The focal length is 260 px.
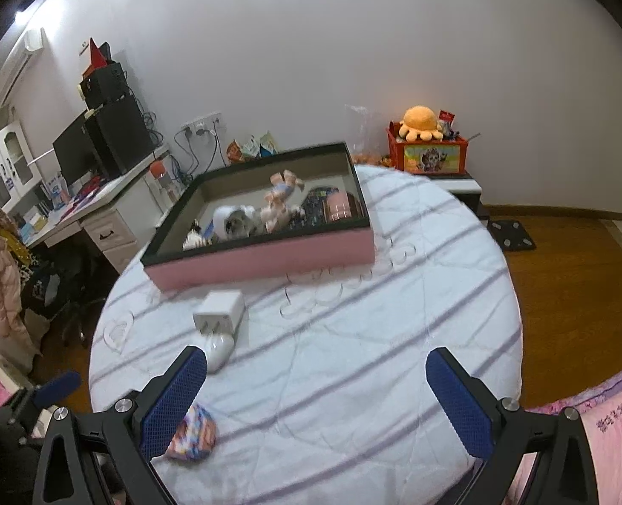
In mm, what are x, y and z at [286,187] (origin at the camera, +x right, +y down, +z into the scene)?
(-31, -83, 328)

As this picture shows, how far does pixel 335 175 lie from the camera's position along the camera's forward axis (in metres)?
0.44

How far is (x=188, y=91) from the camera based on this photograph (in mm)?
1040

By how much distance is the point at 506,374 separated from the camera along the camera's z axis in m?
0.16

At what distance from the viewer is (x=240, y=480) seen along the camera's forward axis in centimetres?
13.5

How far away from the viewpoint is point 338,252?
273 mm

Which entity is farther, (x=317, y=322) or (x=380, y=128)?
(x=380, y=128)

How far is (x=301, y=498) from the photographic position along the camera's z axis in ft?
0.40

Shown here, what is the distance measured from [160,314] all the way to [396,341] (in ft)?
0.89

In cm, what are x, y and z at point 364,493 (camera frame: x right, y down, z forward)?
(3.6, 16.1, 11.8)

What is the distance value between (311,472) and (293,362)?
0.10 m

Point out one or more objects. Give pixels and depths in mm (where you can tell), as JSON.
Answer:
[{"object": "pink-walled box", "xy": [259, 260], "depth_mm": 281}, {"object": "orange plush", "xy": [419, 119], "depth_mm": 914}, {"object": "monitor", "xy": [85, 153]}, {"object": "pink brick donut", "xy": [193, 432], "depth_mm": 153}, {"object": "white charger plug", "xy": [219, 311], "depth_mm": 228}, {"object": "white earbud case", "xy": [217, 351], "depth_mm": 217}]

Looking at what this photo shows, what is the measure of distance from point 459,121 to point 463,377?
4.471 ft

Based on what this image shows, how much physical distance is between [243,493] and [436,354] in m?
0.17

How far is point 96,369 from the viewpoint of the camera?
23.1 cm

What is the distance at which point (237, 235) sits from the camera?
13.15 inches

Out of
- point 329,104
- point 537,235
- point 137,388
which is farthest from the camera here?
point 537,235
